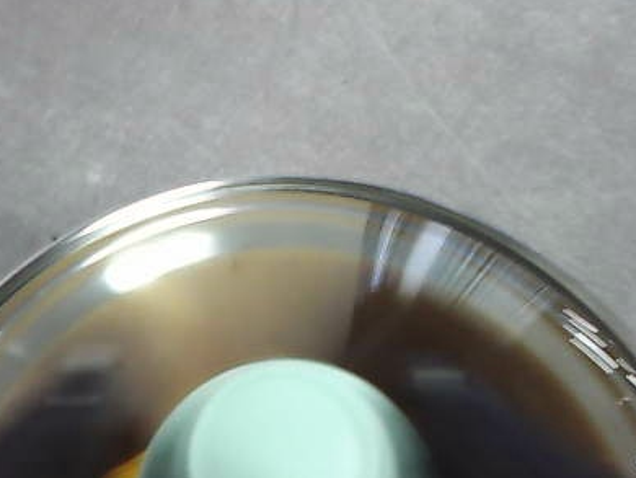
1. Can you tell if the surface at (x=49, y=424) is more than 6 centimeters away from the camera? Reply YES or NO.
YES
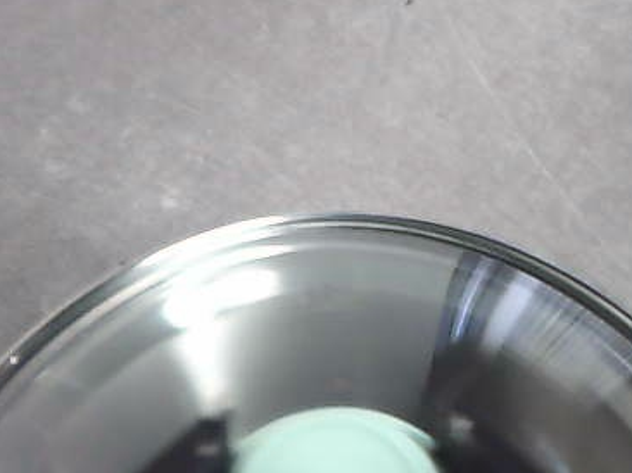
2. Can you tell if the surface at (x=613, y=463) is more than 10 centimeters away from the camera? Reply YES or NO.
YES
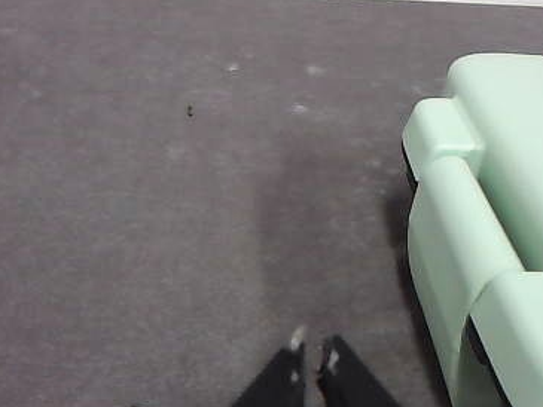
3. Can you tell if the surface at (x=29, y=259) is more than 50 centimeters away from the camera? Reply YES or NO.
NO
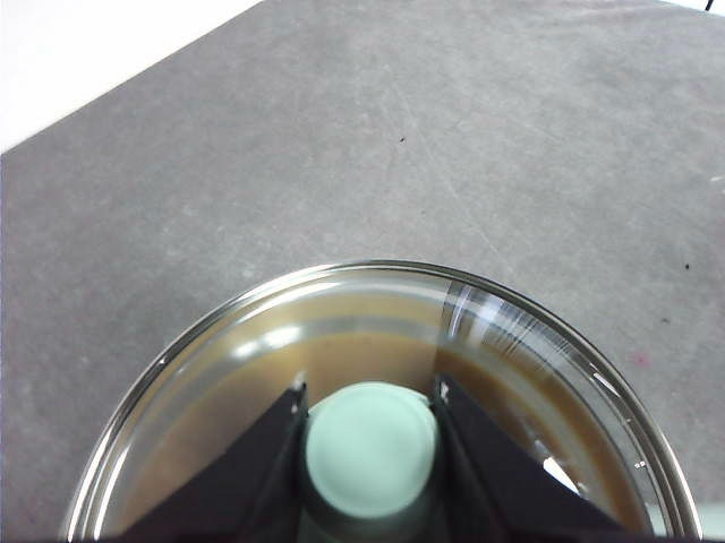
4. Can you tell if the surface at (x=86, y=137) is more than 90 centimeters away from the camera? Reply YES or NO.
NO
